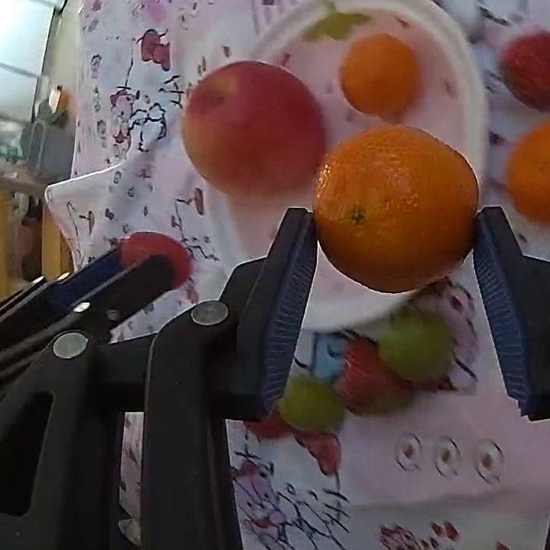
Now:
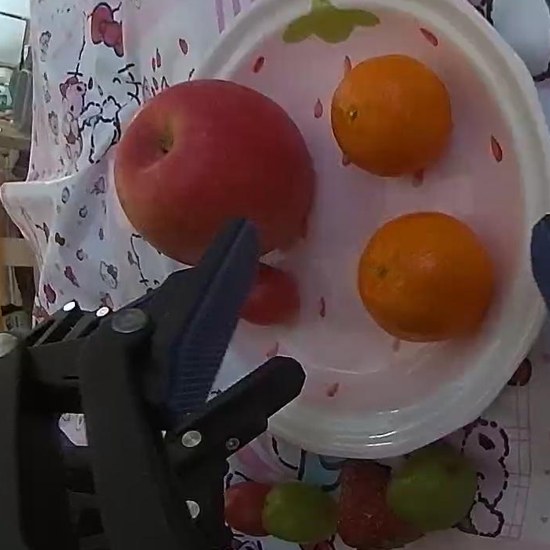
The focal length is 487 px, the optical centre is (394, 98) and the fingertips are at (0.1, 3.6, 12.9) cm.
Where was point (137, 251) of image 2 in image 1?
[180, 215]
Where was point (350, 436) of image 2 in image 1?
[347, 317]
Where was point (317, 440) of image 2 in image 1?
[323, 324]
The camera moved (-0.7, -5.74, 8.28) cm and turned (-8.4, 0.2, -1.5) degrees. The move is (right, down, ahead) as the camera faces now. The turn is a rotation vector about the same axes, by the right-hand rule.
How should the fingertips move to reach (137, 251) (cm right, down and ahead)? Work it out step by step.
Match in image 1: (180, 215)
Lens distortion: too large to triangulate
Depth by eye ≈ 24.8 cm
Right of the camera ≈ -15.1 cm
Down from the camera ≈ 9.0 cm
From the fingertips = (right, down, depth) - fingertips = (-15.1, 9.0, 24.8) - (0.1, 3.6, 12.9) = (-15.2, 5.4, 11.9) cm
Would closing now pinch that exact spot? no
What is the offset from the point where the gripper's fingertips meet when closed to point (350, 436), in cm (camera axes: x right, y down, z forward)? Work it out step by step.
Match in image 1: (347, 317)
Lens distortion: too large to triangulate
Depth by eye ≈ 15.1 cm
Right of the camera ≈ -1.7 cm
Down from the camera ≈ 12.8 cm
From the fingertips = (right, down, depth) - fingertips = (-1.7, 12.8, 15.1) - (0.1, 3.6, 12.9) = (-1.8, 9.2, 2.2) cm
Would closing now pinch that exact spot? no
